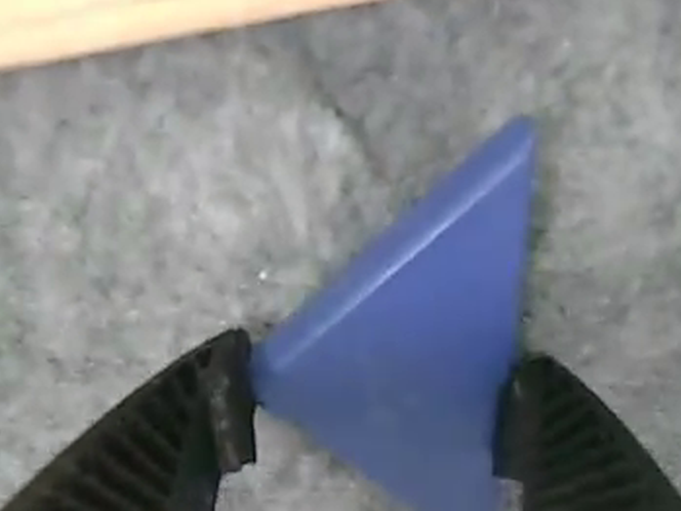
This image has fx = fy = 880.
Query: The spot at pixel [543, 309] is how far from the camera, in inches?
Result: I'd estimate 4.6 in.
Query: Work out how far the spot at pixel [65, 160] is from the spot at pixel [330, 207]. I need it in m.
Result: Best guess: 0.034 m.
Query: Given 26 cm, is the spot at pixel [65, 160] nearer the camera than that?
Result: yep
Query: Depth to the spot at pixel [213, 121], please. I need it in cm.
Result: The spot at pixel [213, 121] sits about 10.8 cm away.
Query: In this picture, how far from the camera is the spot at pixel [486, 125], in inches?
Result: 4.2 in, roughly.
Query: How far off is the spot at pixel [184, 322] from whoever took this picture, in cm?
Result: The depth is 12.3 cm.
